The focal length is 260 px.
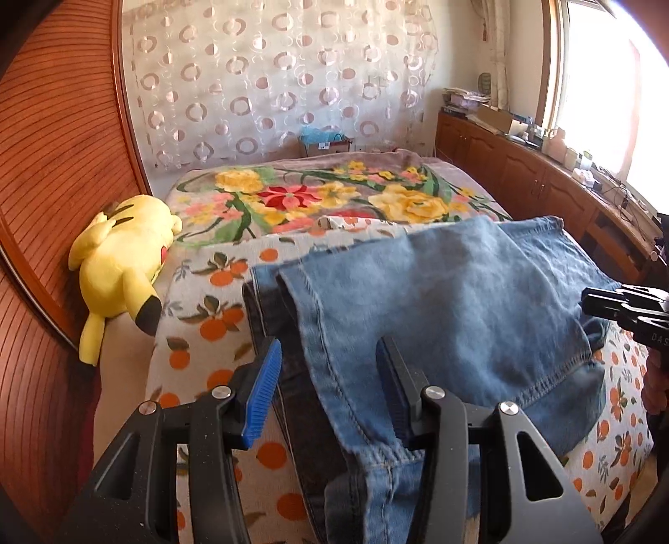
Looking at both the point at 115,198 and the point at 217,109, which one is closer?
the point at 115,198

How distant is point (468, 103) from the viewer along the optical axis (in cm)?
137.5

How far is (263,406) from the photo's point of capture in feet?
0.277

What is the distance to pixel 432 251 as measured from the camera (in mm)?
197

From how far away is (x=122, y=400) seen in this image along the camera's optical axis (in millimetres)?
327

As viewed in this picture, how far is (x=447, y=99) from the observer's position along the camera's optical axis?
154.0cm

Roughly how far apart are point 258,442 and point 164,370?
0.102 m

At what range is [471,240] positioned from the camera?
20.4 cm

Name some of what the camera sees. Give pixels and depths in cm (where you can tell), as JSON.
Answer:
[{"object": "orange-print sheet", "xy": [201, 326], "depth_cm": 21.0}, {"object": "wooden panel", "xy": [50, 167]}, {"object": "floral blanket", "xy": [334, 196], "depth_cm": 88.9}, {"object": "yellow plush toy", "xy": [125, 251], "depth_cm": 40.4}]

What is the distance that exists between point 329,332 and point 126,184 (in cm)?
97.5

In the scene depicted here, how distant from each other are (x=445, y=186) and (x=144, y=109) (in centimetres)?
197.5

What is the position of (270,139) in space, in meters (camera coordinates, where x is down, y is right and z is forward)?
(-1.002, -0.415, 1.606)

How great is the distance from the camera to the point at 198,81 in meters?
1.157

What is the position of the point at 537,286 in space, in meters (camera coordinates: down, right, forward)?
(0.004, 0.181, 0.171)

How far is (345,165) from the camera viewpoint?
1.086 meters

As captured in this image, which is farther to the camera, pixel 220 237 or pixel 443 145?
pixel 443 145

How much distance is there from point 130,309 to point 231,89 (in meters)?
1.635

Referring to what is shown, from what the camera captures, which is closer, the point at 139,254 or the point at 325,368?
the point at 325,368
